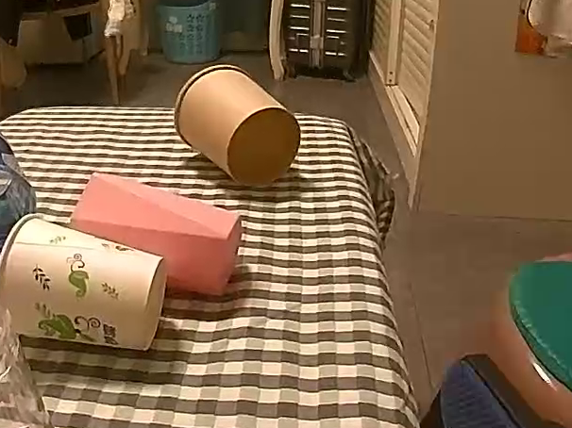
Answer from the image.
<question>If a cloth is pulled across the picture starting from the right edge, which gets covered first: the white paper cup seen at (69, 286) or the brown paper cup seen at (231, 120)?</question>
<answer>the brown paper cup</answer>
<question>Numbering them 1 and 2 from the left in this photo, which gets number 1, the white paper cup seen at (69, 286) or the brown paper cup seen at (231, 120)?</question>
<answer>the white paper cup</answer>
